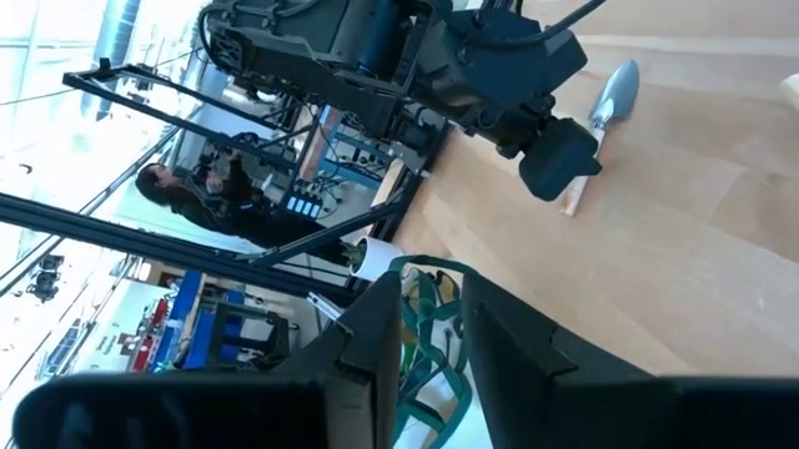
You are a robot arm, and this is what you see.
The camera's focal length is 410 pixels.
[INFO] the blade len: 7.0cm
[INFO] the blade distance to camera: 40.1cm
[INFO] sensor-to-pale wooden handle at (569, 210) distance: 41.9cm
